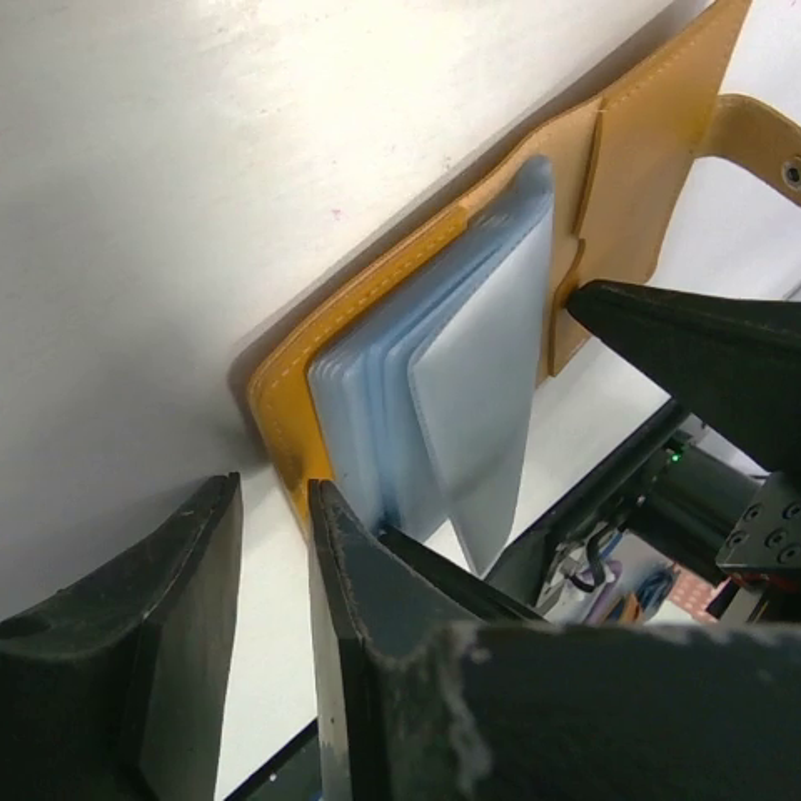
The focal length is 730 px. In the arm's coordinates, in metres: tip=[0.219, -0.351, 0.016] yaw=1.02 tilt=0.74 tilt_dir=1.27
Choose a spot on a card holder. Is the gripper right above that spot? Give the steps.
Card holder: pixel (619, 146)
Spot straight below the gripper: (271, 485)
Offset right in the picture ≈ 0.107 m
Offset up in the picture ≈ 0.043 m
Picture right, in the arm's axes = (cos(yaw), sin(yaw)) = (cos(1.02), sin(1.02)) = (0.523, 0.852)
Picture up, in the arm's axes = (-sin(yaw), cos(yaw)) = (-0.852, 0.523)
Move = offset right × picture right + offset up × picture up = 0.107 × (0.523, 0.852) + 0.043 × (-0.852, 0.523) = (0.019, 0.114) m
Target = tip + move = (0.219, -0.351) + (0.019, 0.114) = (0.238, -0.237) m
Length of the move = √(0.019² + 0.114²) = 0.116 m
Lined up (within 0.02 m)? 0.116 ≥ 0.02, so no
